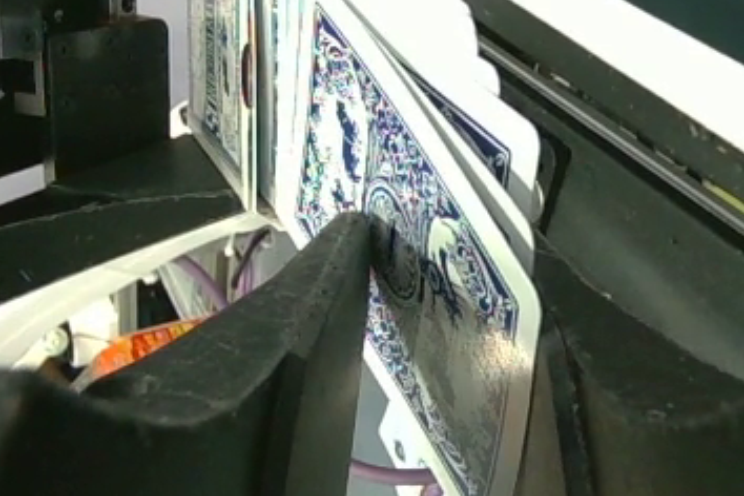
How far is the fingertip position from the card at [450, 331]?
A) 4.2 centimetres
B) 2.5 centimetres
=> B
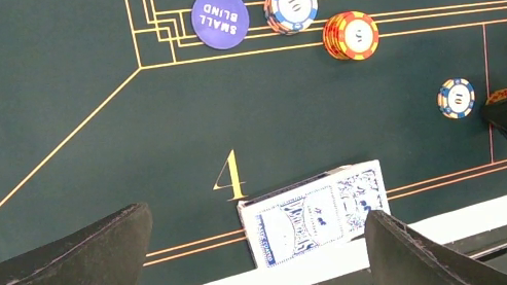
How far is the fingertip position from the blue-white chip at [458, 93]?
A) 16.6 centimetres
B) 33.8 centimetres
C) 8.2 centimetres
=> B
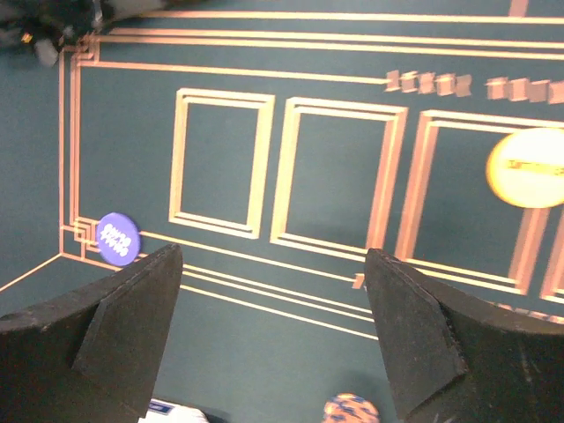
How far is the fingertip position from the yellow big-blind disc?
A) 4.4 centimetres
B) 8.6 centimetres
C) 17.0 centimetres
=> C
